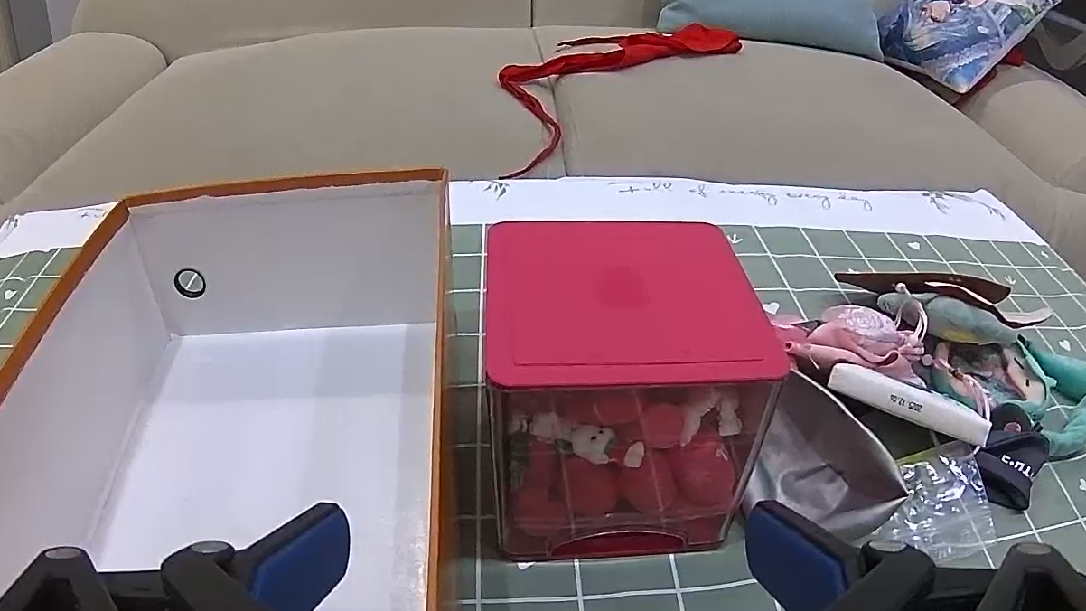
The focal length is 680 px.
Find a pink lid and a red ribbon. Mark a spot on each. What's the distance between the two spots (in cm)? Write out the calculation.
Pink lid: at (581, 303), depth: about 27.8 cm
Red ribbon: at (691, 42), depth: about 94.0 cm
Offset in the image plane: about 49.8 cm
Depth offset = 94.0 - 27.8 = 66.2 cm
Straight-line distance = sqrt(offset in the image plane^2 + depth offset^2) = sqrt(49.8^2 + 66.2^2) = 82.8 cm
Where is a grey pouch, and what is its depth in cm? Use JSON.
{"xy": [822, 462], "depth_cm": 33.5}
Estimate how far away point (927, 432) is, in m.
0.36
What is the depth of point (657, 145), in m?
0.72
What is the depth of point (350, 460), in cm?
35.7
